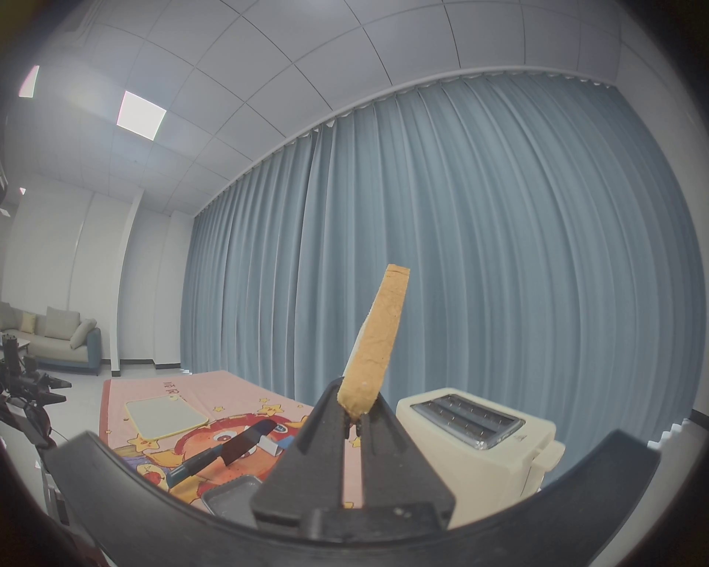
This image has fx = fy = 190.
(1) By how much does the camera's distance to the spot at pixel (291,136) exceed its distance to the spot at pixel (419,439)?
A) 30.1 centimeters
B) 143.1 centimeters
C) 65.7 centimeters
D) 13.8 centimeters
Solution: B
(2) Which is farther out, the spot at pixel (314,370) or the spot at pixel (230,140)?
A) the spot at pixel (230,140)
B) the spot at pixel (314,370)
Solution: A
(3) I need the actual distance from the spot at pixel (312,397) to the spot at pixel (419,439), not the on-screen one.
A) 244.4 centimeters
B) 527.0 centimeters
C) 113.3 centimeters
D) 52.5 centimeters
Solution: C
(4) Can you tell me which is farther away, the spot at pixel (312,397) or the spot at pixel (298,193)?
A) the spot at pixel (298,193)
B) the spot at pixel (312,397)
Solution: A
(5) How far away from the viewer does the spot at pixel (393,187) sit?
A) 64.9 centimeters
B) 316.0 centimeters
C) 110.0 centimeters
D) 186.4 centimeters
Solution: C
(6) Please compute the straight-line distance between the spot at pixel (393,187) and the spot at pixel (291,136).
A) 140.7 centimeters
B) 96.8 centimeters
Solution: A
